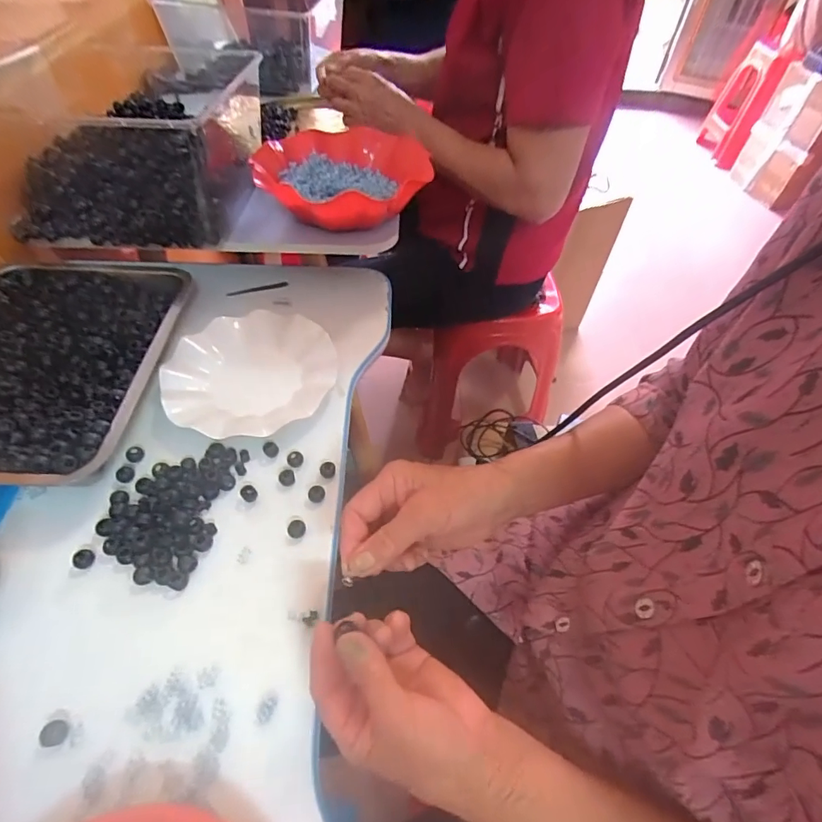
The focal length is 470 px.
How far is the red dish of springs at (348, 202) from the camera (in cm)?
62.7
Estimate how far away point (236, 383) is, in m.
0.516
